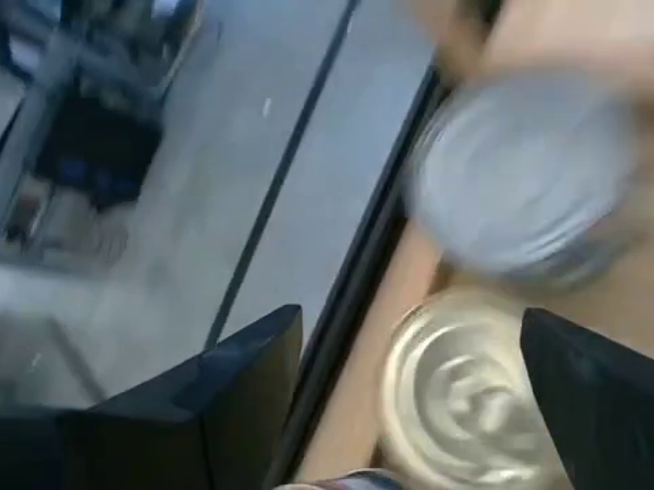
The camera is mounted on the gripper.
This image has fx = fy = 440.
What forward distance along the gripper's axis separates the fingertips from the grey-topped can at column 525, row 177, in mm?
about 64 mm
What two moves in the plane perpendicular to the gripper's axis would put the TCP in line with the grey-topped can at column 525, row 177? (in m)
0.045 m to the right, 0.025 m up
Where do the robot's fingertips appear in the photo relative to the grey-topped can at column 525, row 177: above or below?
below
